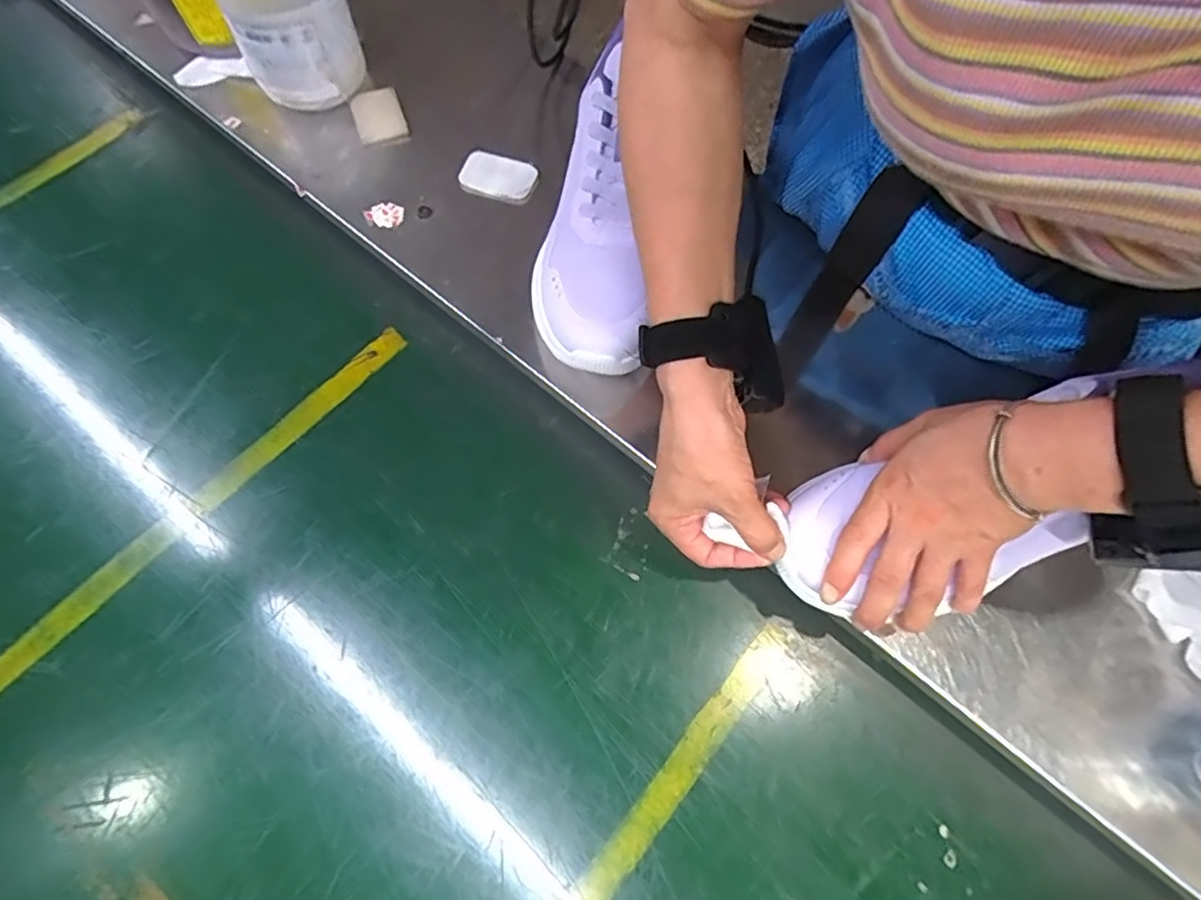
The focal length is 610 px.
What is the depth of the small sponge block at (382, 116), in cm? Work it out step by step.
Edge pixels: (370, 90), (386, 142)
Physical size ≈ 4.8 cm
Size in pixels = sqrt((386 - 370)^2 + (142 - 90)^2) = 54 px
Depth = focal length * physical size / size in pixels = 610 * 4.8 / 54 = 54.2 cm
